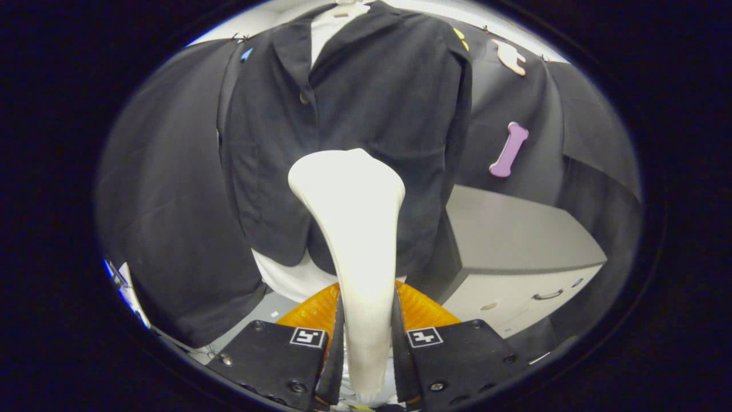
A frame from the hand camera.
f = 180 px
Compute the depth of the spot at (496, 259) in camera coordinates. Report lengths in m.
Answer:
about 0.215m
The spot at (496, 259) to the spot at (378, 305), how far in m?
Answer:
about 0.213m
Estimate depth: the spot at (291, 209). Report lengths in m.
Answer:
about 0.274m
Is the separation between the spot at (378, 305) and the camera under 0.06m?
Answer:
no
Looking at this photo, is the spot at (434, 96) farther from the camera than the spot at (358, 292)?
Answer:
yes
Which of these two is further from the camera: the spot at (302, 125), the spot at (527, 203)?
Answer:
the spot at (527, 203)
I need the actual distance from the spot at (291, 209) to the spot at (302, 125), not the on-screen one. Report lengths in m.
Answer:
about 0.151m
